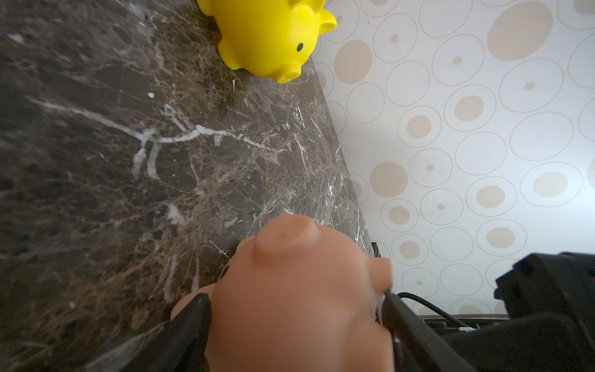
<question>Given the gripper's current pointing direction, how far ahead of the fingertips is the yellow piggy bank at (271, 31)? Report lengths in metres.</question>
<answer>0.164 metres</answer>
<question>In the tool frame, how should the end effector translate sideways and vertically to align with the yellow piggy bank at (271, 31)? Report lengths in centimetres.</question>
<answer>Left: 2.0 centimetres / up: 11.9 centimetres</answer>
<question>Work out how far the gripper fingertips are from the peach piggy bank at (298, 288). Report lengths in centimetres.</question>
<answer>1.6 centimetres</answer>
